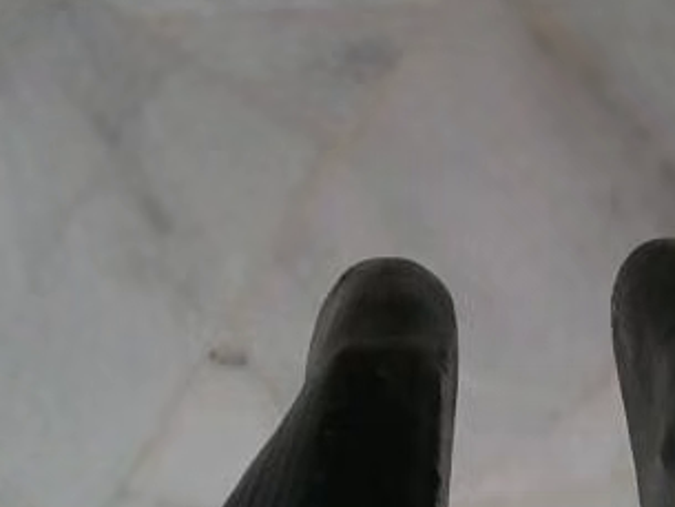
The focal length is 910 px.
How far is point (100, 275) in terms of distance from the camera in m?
0.73

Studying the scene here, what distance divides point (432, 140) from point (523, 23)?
0.356ft

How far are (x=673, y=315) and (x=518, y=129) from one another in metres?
0.57

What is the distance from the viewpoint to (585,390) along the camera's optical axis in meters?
0.62

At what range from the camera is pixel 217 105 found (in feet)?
2.31

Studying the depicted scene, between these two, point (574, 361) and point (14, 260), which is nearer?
point (574, 361)

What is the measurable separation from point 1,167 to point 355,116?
296 millimetres

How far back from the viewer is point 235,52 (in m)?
0.70

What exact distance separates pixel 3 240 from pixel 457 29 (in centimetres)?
39.7

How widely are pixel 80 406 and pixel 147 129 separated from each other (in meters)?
0.22

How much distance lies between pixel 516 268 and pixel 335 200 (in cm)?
14.5

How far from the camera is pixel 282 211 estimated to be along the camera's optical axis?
0.69 m

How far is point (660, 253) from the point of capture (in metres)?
0.09

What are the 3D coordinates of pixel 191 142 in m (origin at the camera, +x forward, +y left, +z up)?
(0.709, 0.109, 0.085)

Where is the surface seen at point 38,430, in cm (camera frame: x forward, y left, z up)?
(74.1, 23.1, -13.9)

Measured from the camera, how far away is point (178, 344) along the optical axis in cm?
70.8

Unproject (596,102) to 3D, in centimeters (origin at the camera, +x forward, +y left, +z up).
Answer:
(62.1, -18.6, 10.9)

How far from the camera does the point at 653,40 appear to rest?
2.006ft

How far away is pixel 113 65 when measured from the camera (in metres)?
0.73

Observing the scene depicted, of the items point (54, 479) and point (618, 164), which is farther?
point (54, 479)
